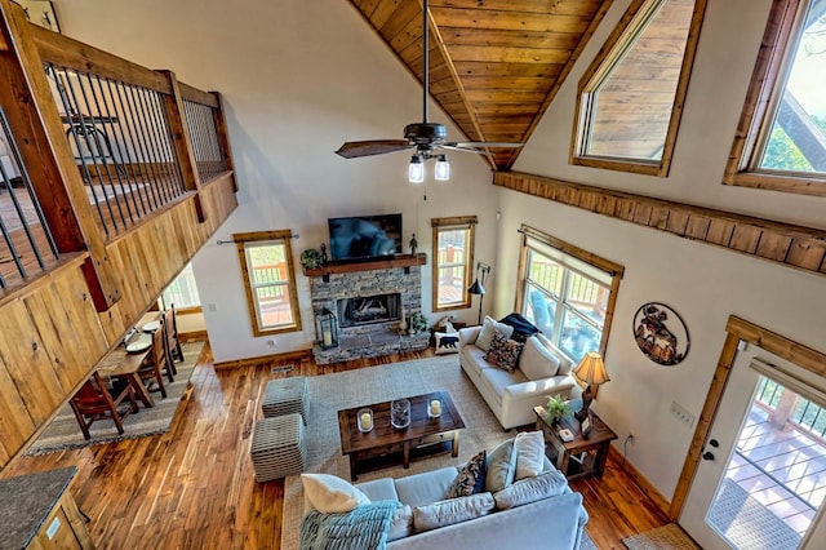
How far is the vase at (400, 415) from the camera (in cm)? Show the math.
Edge pixels: (400, 398), (400, 429)
True size ≈ 33.3 cm
Size in the image = 429 − 398 = 31 px
Focal length ≈ 380 px
Depth = focal length × true size / size in the image = 380 × 33.3 / 31 = 408.2 cm
